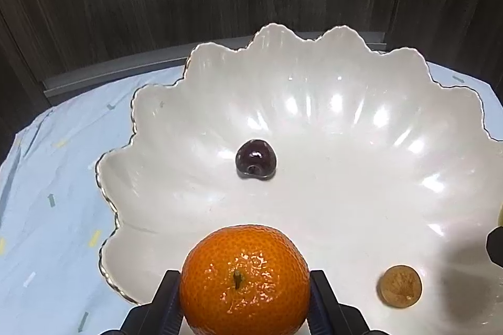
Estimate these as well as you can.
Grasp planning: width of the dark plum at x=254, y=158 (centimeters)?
3.0 cm
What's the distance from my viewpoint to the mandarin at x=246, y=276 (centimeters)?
9.6 cm
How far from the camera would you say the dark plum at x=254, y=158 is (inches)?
9.0 in
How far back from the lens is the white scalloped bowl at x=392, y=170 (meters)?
0.244 m
